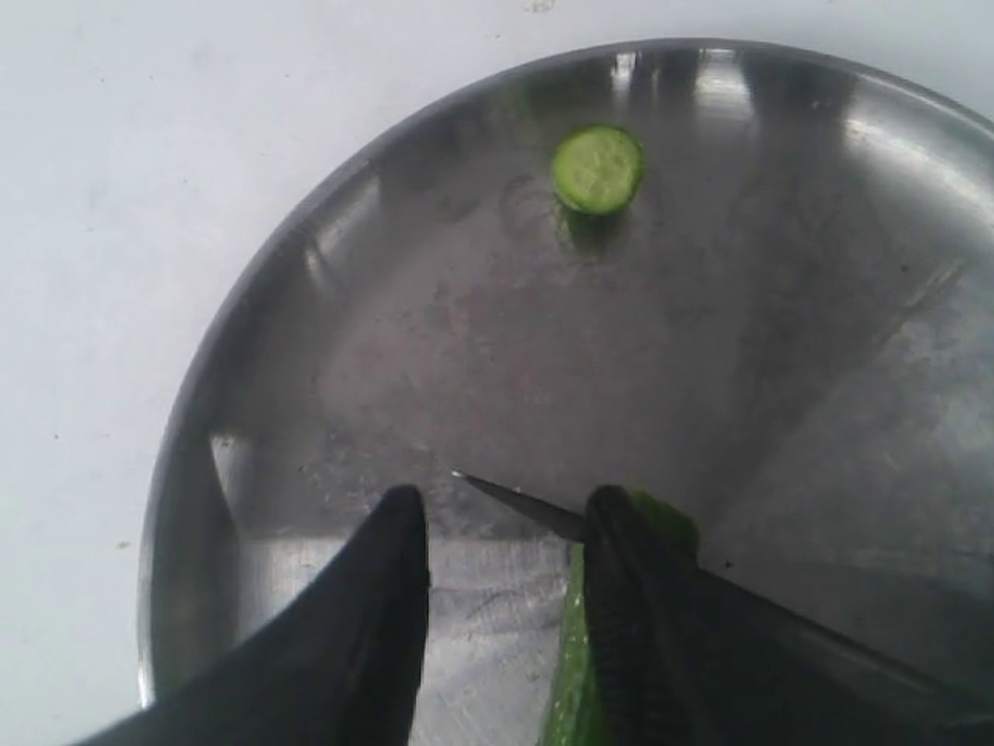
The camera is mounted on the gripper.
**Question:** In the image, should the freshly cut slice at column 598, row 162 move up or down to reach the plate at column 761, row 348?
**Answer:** down

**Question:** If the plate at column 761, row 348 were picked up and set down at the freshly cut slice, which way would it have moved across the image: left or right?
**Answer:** left

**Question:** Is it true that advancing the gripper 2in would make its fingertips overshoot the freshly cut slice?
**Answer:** No

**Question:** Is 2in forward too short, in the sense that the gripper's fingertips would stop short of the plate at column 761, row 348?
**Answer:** Yes

